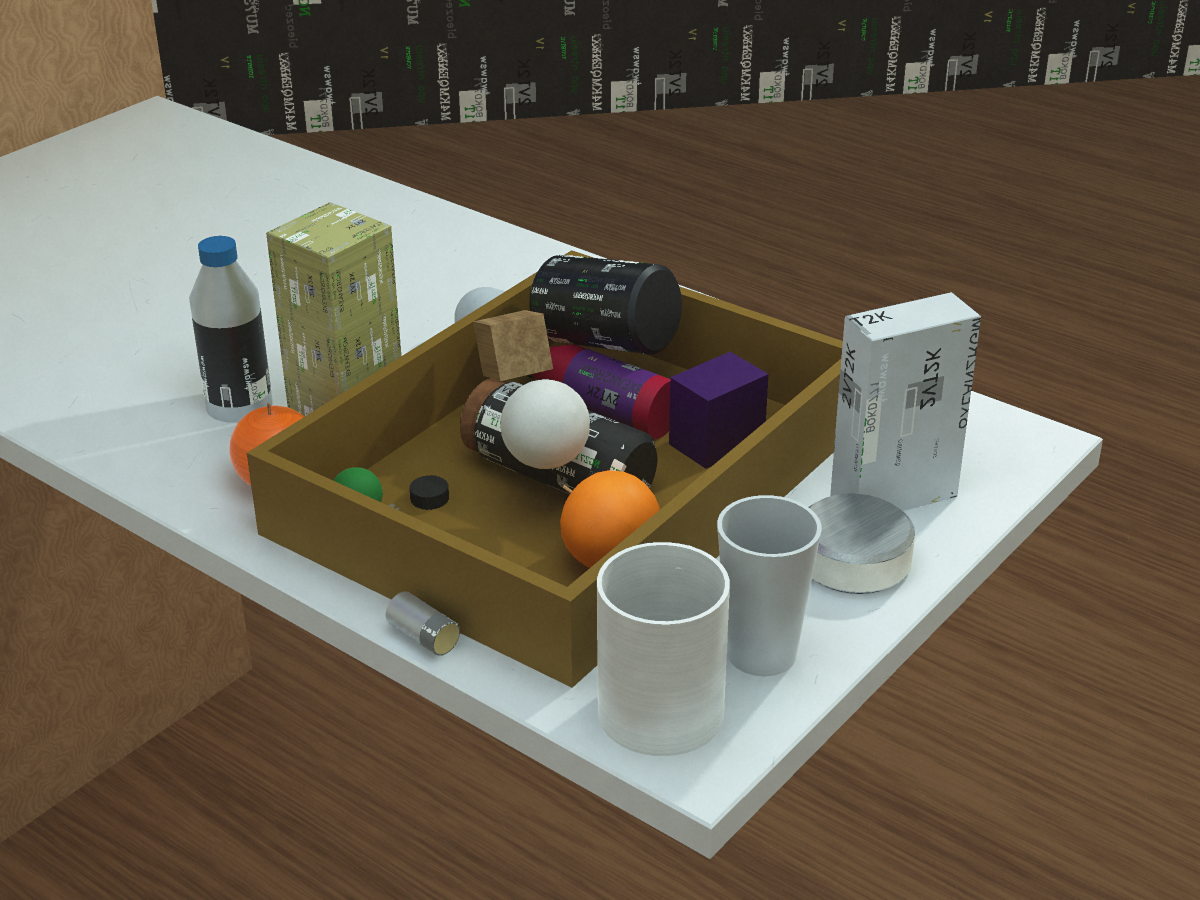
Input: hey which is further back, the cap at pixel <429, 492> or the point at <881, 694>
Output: The point at <881, 694>
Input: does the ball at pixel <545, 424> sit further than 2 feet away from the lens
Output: Yes
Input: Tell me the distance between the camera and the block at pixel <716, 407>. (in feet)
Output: Around 4.5 feet
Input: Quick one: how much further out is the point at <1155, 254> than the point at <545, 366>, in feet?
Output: Around 7.3 feet
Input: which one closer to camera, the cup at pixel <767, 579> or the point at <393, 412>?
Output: The cup at pixel <767, 579>
